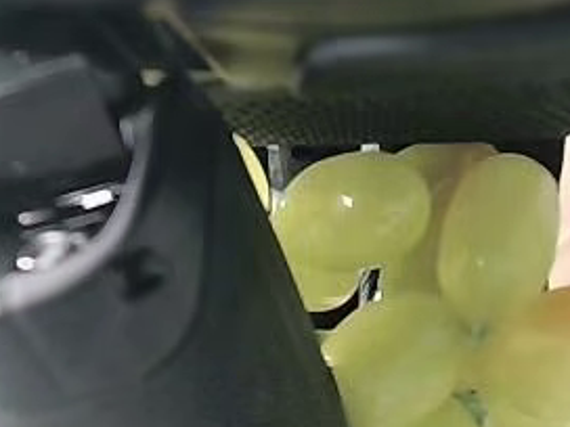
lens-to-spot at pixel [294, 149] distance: 106mm.
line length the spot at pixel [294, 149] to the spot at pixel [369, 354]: 35mm.
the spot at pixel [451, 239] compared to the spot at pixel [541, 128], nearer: The spot at pixel [541, 128].
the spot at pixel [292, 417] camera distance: 69mm.
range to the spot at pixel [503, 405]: 98mm.
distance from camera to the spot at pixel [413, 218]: 102mm.
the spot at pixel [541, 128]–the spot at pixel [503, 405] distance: 47mm.
